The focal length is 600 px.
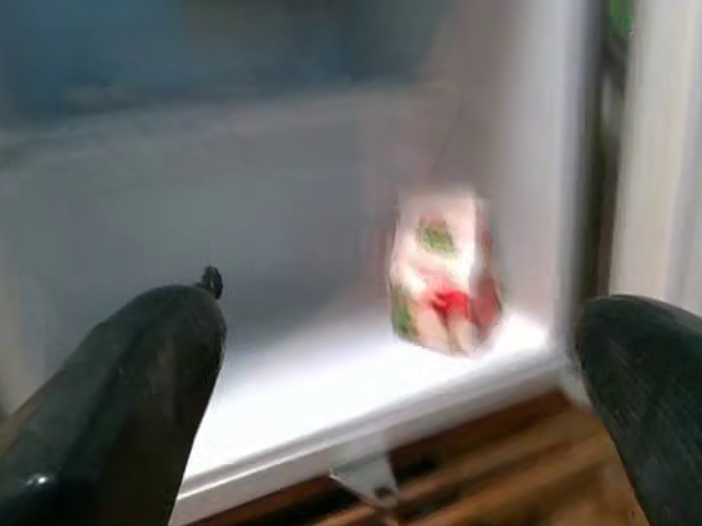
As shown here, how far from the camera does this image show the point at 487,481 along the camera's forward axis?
1.276ft

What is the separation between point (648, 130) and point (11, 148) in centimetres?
36.7

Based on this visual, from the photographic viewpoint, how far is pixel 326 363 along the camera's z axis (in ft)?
1.43

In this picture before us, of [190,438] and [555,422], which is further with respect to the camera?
[555,422]

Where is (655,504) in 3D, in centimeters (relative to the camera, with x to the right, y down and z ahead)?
(4.0, 3.2, 7.7)

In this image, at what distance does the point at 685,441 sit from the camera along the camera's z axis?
0.07m

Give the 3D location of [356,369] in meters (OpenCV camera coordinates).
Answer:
(0.004, 0.076, 0.426)

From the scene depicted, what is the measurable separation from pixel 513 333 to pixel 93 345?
0.40 m

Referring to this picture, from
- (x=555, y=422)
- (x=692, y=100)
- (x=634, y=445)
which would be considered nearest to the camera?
(x=634, y=445)

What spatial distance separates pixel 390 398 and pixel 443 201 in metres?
0.14

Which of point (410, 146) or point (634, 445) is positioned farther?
point (410, 146)

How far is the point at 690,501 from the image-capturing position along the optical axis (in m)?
0.07

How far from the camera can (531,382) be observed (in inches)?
16.95

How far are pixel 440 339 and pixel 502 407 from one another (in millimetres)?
65

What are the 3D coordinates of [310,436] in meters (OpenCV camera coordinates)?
(-0.025, 0.109, 0.374)

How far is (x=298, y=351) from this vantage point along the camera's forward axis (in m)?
0.45

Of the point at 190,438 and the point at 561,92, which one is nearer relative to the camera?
the point at 190,438

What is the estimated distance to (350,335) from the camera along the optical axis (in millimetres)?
461

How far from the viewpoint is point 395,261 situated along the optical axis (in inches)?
17.71

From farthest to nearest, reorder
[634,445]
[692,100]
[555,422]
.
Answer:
[555,422]
[692,100]
[634,445]

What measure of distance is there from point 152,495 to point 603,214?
0.38 metres

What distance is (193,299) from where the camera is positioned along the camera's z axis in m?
0.09

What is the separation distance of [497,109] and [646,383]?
389 millimetres
